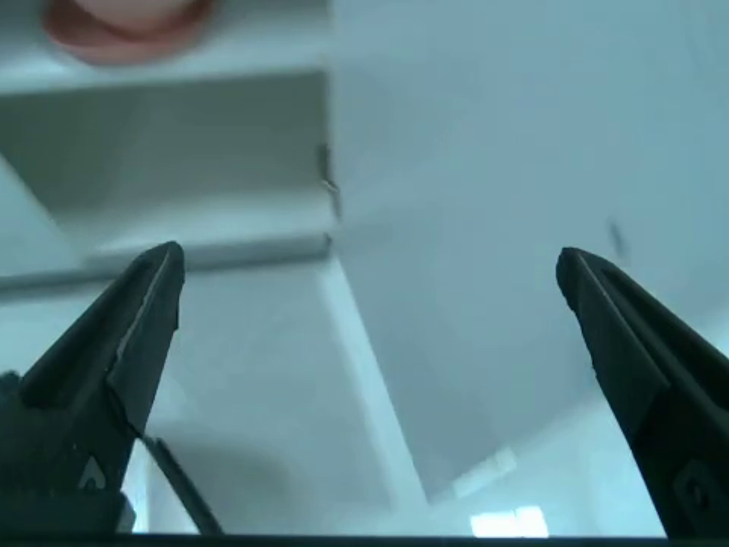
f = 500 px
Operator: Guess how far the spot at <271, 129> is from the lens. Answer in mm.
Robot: That's 746 millimetres.
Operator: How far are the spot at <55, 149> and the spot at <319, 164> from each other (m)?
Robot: About 0.404 metres apart.
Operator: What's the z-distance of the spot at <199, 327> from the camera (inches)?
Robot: 29.2 inches, roughly.
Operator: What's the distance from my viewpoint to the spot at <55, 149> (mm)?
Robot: The spot at <55, 149> sits about 717 millimetres away.
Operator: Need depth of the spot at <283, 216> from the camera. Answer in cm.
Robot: It's roughly 70.2 centimetres from the lens.
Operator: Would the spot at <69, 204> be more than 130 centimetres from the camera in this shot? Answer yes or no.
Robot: No.
